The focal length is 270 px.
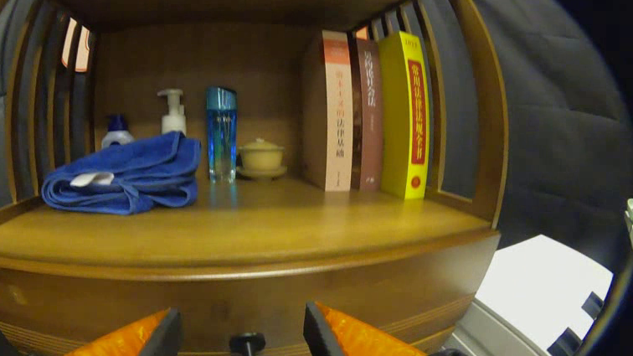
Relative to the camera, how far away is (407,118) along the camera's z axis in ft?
1.190

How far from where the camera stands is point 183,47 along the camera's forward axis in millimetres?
434

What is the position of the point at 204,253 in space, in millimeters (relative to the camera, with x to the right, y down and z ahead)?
(-74, 58, 167)

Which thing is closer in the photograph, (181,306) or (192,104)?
(181,306)

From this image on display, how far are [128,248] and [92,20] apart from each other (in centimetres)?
49.7

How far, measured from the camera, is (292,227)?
0.234 metres

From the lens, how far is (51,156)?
24.8 cm

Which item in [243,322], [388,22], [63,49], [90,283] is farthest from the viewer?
[388,22]

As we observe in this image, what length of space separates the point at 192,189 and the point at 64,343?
23.3 cm

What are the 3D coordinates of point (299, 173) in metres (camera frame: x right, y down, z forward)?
(-0.033, -0.009, 0.538)

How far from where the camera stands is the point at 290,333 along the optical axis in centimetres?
17.6

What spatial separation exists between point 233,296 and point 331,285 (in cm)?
6.9

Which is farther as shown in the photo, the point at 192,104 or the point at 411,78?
the point at 192,104

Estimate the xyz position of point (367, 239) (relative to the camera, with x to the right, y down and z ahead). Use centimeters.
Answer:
(4.3, 5.5, 21.9)

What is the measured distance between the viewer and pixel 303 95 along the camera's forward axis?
50.6 cm

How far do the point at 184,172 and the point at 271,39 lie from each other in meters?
0.399

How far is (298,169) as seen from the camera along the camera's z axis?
543 millimetres

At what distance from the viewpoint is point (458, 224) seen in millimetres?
268

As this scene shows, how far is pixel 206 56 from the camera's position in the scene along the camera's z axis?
1.490 feet

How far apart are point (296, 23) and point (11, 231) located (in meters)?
0.626

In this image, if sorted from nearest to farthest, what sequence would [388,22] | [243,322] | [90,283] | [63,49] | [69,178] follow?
[90,283] < [243,322] < [69,178] < [63,49] < [388,22]

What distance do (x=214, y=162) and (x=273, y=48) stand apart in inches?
11.67

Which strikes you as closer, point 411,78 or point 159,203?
point 159,203
